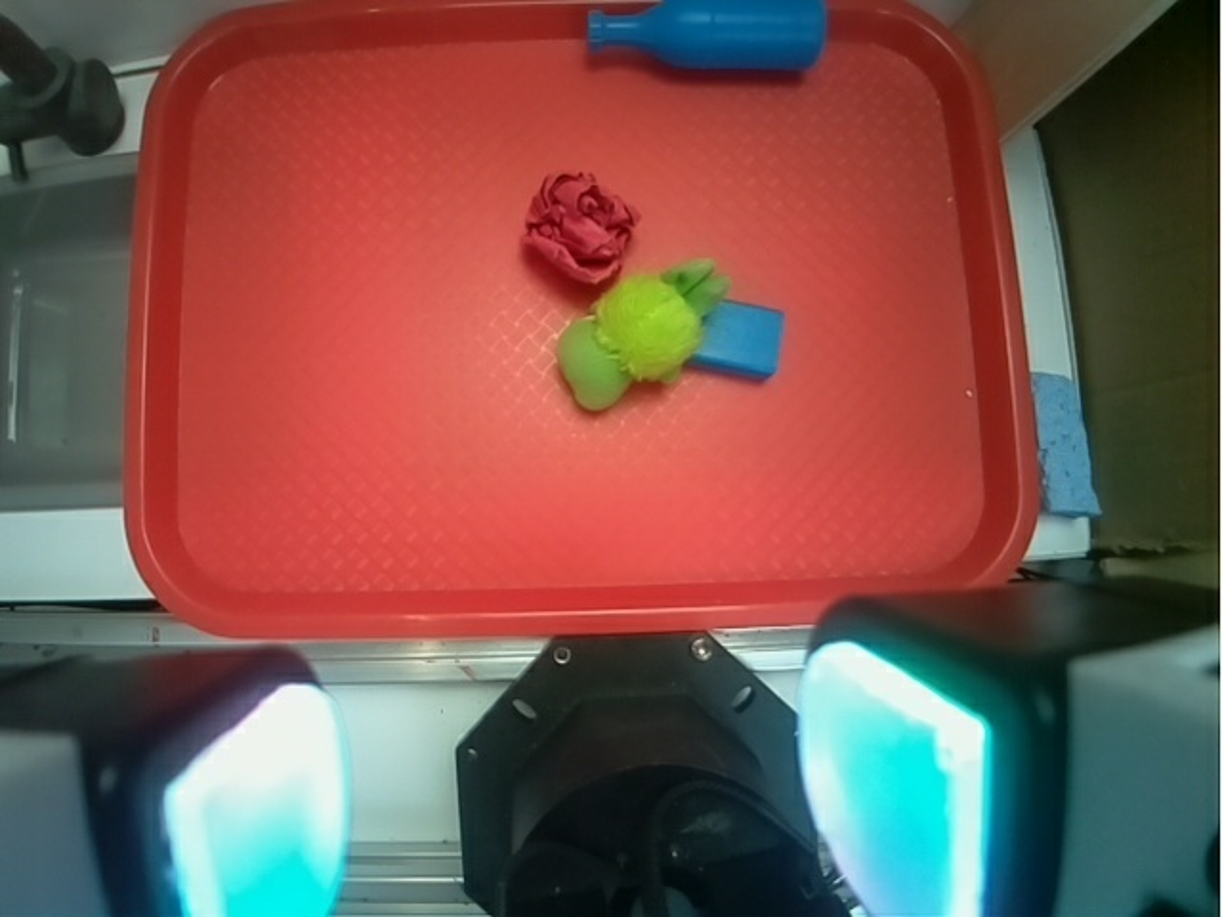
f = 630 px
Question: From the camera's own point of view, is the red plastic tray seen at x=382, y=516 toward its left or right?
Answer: Left

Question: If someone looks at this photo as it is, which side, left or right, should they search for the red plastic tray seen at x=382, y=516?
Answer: Left

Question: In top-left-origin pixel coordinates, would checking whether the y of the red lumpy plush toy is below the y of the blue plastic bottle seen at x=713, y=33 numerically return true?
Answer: No

